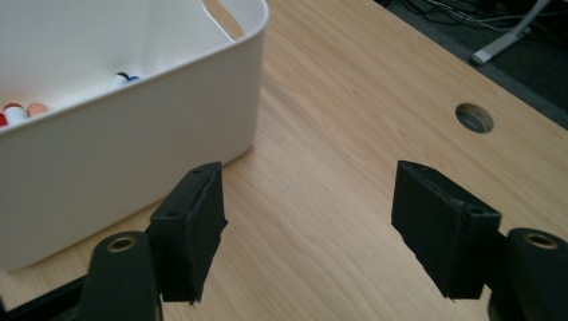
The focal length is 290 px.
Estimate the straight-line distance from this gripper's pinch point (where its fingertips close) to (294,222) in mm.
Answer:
164

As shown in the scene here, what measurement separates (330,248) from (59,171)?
0.207 meters

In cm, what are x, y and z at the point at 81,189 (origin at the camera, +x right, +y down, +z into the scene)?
(-12.7, 1.8, 18.2)

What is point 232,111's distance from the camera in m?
0.218

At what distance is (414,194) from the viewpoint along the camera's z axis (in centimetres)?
8.8

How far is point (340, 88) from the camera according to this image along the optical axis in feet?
1.183

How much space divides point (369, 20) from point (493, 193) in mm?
296

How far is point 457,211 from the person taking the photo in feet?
0.230

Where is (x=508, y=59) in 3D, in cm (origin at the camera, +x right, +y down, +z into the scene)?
(115.3, -52.3, 147.4)

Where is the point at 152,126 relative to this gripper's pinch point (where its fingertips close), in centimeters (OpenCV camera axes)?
(-8.8, -3.0, 6.3)

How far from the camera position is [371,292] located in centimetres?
24.6

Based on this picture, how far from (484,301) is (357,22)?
0.385 metres

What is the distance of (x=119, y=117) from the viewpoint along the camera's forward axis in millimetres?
155

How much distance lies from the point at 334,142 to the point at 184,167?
16.2cm

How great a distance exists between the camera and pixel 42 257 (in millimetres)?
215

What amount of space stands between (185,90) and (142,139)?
0.138 feet

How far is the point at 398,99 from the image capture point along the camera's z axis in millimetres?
362

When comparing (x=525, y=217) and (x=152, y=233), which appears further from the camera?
(x=525, y=217)

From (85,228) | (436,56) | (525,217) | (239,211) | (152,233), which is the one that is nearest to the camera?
(152,233)

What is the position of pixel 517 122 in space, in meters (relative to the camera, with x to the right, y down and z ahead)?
(0.297, -0.050, 0.365)

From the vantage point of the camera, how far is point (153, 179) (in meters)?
0.223

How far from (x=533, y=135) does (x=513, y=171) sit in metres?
0.074

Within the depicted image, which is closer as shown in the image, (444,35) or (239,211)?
(239,211)

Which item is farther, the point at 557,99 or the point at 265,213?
the point at 557,99

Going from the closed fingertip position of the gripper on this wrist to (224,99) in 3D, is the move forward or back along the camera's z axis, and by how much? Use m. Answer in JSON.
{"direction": "forward", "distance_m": 0.087}

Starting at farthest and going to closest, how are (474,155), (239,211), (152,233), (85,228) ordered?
(474,155), (239,211), (85,228), (152,233)

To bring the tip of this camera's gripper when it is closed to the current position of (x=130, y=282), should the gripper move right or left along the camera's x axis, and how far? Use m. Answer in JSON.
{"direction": "left", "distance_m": 0.038}
